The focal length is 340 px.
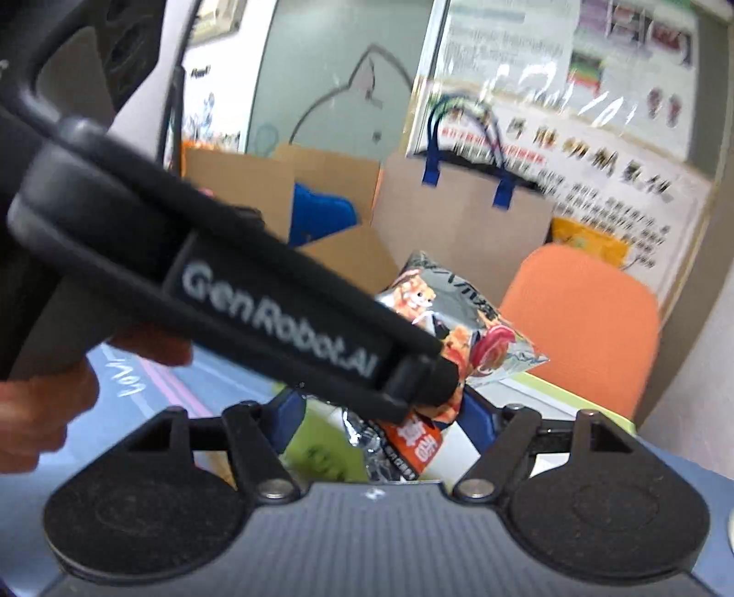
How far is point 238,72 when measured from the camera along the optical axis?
4.324ft

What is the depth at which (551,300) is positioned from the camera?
24.33 inches

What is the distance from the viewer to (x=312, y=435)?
8.77 inches

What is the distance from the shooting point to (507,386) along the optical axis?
0.308 m

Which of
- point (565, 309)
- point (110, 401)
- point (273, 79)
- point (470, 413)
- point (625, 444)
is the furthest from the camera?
point (273, 79)

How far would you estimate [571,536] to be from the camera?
0.126ft

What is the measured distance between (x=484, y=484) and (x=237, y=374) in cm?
33.9

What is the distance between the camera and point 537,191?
2.449 feet

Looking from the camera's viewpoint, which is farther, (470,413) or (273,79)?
(273,79)

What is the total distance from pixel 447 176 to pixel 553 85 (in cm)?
45.8

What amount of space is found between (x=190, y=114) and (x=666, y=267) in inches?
95.29

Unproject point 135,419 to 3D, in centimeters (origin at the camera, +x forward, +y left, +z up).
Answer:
(25.4, 23.5, -10.9)

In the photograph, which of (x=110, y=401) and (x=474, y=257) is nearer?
(x=110, y=401)

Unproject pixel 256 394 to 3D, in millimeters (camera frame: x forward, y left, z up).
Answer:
(329, 126, -91)

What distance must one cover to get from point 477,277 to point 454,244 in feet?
0.313

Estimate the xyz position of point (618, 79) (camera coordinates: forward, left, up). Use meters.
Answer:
(0.607, -0.661, 0.625)

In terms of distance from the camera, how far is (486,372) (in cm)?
13.5

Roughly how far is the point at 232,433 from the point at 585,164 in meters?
1.013

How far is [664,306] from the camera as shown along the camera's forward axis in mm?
755

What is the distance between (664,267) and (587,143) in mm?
418

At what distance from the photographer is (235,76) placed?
133.9 cm

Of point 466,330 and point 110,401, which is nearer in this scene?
point 466,330

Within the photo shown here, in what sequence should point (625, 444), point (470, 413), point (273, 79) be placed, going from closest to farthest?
1. point (625, 444)
2. point (470, 413)
3. point (273, 79)
